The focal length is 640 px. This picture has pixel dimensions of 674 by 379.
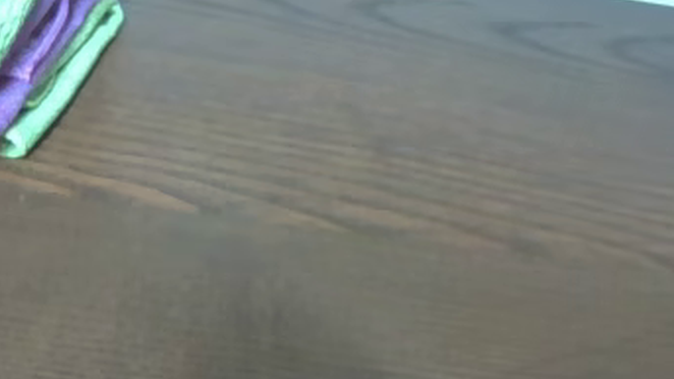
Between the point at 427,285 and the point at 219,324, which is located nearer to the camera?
the point at 219,324

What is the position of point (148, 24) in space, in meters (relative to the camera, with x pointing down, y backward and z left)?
(-0.110, -0.434, 0.128)

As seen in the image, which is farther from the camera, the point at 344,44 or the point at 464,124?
the point at 344,44

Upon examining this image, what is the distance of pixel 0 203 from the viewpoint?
0.290m

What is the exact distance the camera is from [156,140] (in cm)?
34.5

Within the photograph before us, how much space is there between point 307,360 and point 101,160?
0.507 feet

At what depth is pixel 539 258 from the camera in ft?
1.080

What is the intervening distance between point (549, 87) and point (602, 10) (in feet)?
0.545

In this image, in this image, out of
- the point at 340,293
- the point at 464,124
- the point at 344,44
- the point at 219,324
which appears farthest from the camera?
the point at 344,44

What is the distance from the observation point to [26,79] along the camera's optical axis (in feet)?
1.020

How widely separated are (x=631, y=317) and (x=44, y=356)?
265 mm

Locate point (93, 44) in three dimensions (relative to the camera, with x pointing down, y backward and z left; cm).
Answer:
(-8.6, -37.8, 14.5)

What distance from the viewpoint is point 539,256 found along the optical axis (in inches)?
13.01

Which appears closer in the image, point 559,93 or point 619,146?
point 619,146

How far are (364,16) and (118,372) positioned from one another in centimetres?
34.1

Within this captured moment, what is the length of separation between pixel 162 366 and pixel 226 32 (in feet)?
0.874

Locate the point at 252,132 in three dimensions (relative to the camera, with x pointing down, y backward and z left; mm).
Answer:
(-32, -364, 48)

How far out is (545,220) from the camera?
0.353 metres

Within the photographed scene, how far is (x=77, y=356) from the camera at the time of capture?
0.239m

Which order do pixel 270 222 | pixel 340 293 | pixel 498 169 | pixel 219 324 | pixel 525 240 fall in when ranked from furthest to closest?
pixel 498 169, pixel 525 240, pixel 270 222, pixel 340 293, pixel 219 324

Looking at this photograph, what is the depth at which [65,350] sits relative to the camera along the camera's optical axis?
9.45 inches

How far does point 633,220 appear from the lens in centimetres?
36.7

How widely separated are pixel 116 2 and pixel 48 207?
17.2 cm
